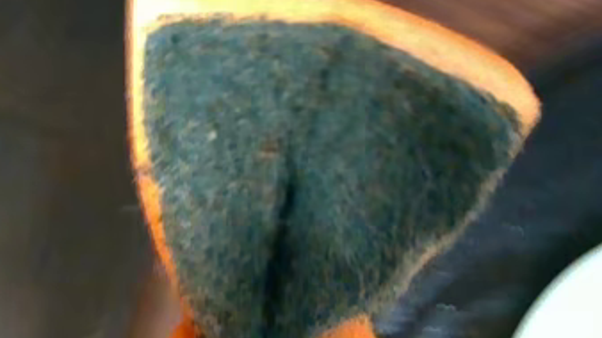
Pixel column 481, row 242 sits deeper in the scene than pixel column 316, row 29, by 19 centimetres.
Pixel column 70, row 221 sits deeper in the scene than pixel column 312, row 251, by 19 centimetres.
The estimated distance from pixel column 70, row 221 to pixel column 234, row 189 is 22 centimetres.
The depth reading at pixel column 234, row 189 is 7 centimetres.
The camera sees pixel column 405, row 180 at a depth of 7 centimetres.
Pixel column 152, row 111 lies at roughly 7 centimetres from the camera.
